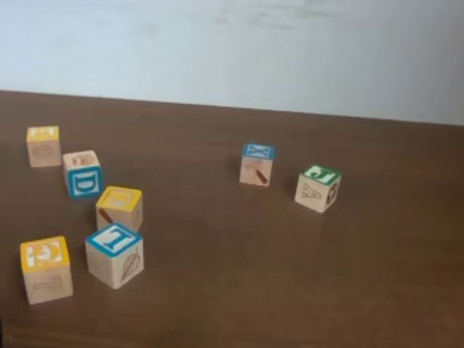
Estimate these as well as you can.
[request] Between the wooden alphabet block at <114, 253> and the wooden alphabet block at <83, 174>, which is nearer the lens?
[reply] The wooden alphabet block at <114, 253>
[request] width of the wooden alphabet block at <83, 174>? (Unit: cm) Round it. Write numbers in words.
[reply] Three centimetres
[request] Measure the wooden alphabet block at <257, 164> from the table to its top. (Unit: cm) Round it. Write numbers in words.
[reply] Three centimetres
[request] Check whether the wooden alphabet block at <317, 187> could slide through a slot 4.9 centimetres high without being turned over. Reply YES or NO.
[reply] YES
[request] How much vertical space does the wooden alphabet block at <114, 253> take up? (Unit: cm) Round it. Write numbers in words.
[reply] Three centimetres
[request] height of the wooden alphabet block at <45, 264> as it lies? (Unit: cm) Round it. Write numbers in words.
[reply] Three centimetres
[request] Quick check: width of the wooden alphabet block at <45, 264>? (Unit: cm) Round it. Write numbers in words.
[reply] Three centimetres
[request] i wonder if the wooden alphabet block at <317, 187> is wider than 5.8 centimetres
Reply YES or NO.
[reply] NO
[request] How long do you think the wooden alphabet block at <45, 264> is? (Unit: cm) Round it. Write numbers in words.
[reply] Four centimetres
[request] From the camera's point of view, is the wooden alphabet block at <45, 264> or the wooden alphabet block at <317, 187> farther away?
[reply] The wooden alphabet block at <317, 187>
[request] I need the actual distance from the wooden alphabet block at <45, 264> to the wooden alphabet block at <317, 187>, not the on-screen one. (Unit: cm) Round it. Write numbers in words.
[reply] Twenty-five centimetres
